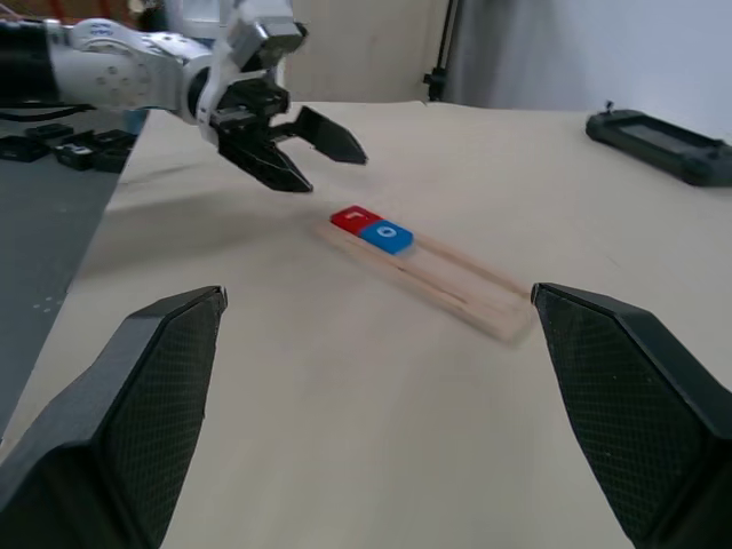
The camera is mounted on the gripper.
[request] What's nearer the camera in this picture, point <453, 294> or the blue block @ <388, 235>? Answer in a sentence.
[reply] Point <453, 294> is closer.
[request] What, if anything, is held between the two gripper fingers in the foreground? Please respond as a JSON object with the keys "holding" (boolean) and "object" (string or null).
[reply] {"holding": false, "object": null}
[request] Camera distance of the red block @ <352, 215>, in centimeters? Tell me briefly.
[reply] Looks like 39.8 centimeters.
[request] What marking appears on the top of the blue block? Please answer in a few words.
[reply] A white ring, like the letter O
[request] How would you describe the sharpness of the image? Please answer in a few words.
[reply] Somewhat soft and slightly blurry
[request] Quick one: point <211, 140> or point <159, 420>, which is farther out from the camera? Answer in a sentence.
[reply] The farther one is point <211, 140>.
